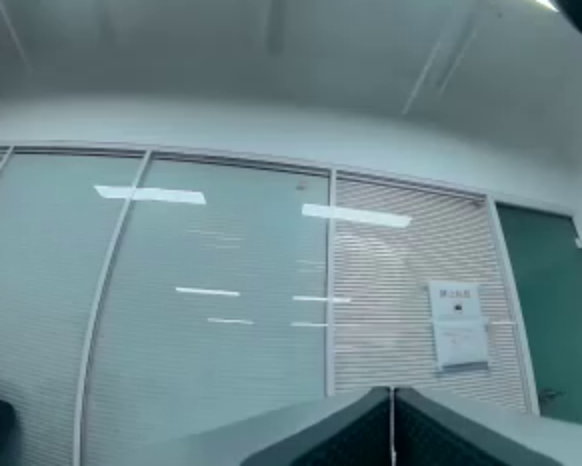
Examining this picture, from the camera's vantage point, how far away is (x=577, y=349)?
1306 mm

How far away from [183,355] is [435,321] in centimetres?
122.9

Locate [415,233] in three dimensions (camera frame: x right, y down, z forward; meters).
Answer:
(0.717, -0.004, 1.661)

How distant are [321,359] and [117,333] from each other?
944mm

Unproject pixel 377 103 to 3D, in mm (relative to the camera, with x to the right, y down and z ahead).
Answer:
(619, -1024, 2183)

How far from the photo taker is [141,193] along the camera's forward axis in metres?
1.706

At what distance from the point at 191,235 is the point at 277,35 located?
5.849ft

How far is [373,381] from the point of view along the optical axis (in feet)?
4.172

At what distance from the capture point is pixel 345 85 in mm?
2257

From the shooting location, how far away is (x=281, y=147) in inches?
74.63

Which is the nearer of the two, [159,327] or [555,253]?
[159,327]

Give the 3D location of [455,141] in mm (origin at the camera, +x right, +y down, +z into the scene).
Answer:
(1238, -751, 2063)

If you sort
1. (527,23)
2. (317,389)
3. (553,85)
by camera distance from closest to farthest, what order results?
(317,389) < (527,23) < (553,85)

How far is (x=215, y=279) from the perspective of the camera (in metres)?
1.495

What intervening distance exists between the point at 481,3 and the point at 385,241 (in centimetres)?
209.9

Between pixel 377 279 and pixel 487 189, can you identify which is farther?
pixel 487 189

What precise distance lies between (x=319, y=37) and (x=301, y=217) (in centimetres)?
162.8

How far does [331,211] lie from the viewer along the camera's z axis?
170.3 cm

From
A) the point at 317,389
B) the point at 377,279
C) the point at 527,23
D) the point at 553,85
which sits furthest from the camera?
the point at 553,85

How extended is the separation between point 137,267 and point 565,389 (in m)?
2.524

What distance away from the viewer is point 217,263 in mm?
1531

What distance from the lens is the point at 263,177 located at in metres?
1.791

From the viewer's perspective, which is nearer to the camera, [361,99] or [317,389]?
[317,389]
